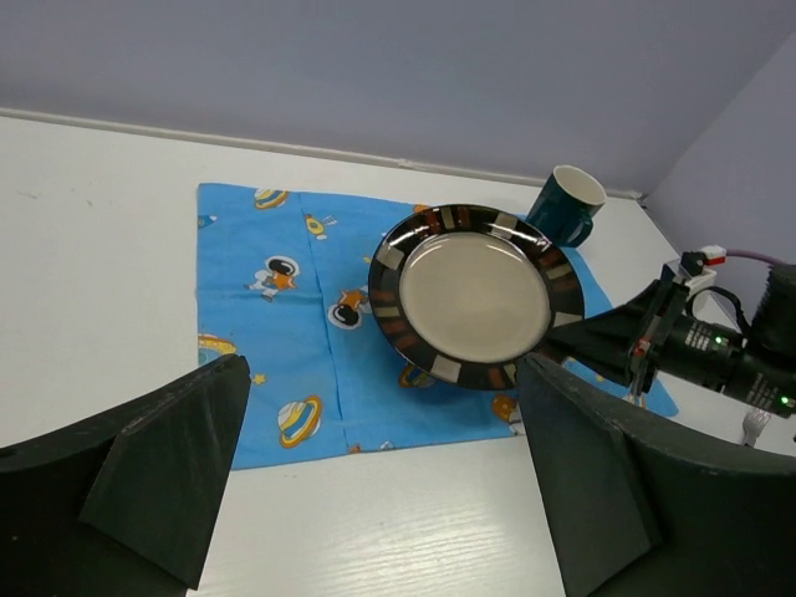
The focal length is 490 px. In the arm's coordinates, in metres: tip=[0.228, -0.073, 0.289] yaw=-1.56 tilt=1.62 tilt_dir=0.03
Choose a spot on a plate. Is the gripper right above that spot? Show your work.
Plate: at (468, 285)
Where the gripper would land: (271, 580)
Gap right in the picture ≈ 0.162 m
Gap up in the picture ≈ 0.299 m
Picture right, in the arm's axes = (cos(yaw), sin(yaw)) = (cos(-1.56), sin(-1.56)) = (0.011, -1.000)
Picture up, in the arm's axes = (-sin(yaw), cos(yaw)) = (1.000, 0.011)
Move = gap right × picture right + gap up × picture up = 0.162 × (0.011, -1.000) + 0.299 × (1.000, 0.011) = (0.301, -0.159) m
Target = tip + move = (0.228, -0.073) + (0.301, -0.159) = (0.529, -0.232) m
Distance to move = √(0.301² + (-0.159)²) = 0.340 m
Lined up (within 0.02 m)? 0.340 ≥ 0.02, so no
